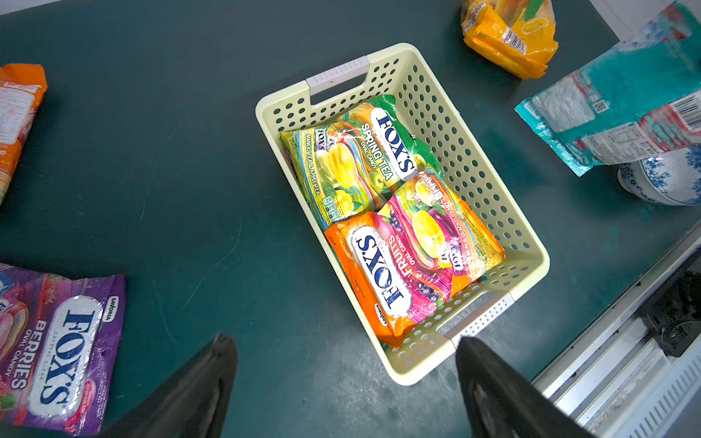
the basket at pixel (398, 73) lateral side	Right
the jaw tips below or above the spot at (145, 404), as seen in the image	Above
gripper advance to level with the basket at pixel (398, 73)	0.301 meters
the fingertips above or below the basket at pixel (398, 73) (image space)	Below
